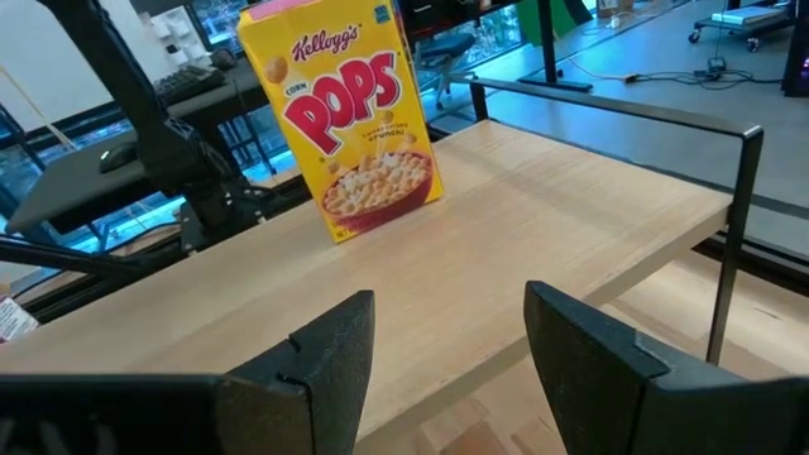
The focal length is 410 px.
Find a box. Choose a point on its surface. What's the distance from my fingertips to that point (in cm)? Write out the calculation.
Where the fingertips would meet: at (451, 298), depth ≈ 10.9 cm
Box: at (324, 44), depth ≈ 19.0 cm
Ahead = object depth - fingertip depth = 19.0 - 10.9 = 8.1 cm
Right of the fingertips ≈ -5.1 cm
Down from the fingertips ≈ -10.4 cm
Straight-line distance = √(ahead² + right² + down²) = √(8.1² + (-5.1)² + (-10.4)²) = 14.1 cm
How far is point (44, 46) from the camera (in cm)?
199.8
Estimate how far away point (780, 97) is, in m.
2.203
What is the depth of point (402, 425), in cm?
14.3
